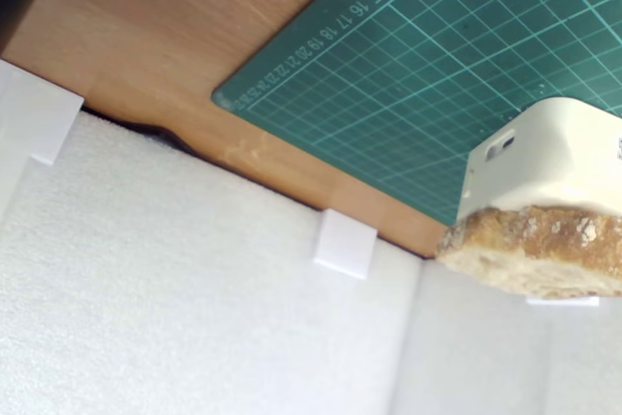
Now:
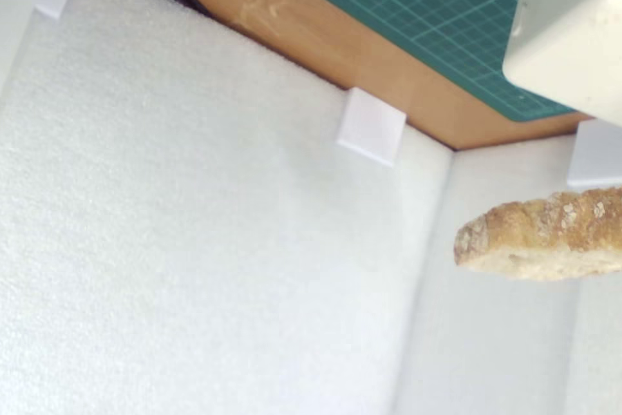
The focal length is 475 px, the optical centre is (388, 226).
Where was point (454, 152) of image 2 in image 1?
[423, 260]
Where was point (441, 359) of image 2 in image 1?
out of view
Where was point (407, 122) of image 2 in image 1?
[379, 236]
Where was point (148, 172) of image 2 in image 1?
[129, 302]
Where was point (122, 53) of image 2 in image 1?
[110, 194]
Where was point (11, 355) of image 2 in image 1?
out of view
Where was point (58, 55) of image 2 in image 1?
[49, 199]
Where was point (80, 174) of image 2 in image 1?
[63, 309]
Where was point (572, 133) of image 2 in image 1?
hidden
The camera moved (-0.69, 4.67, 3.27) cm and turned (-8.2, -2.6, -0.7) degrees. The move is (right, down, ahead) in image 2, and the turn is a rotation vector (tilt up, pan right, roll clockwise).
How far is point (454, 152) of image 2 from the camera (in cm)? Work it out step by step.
Match in image 1: (423, 260)
Lens distortion: small
With the camera's turn undone = (423, 260) rotated by (8.2, 2.6, 0.7) degrees = (445, 192)
Shift in y = 192 − 152 = 40 px
Pixels from centre = 192 − 226 = -34 px
Depth = (focal length × move down − pixels from centre × move ahead) ÷ shift = (475 × 4.67 − (-34) × 3.27) ÷ 40 = (2218.25 − (-111.18)) ÷ 40 = 2329.43 ÷ 40 = 58.2 cm
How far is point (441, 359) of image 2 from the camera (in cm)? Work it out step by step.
Match in image 1: out of view, so can't triangulate
Estimated depth ≈ 50.3 cm
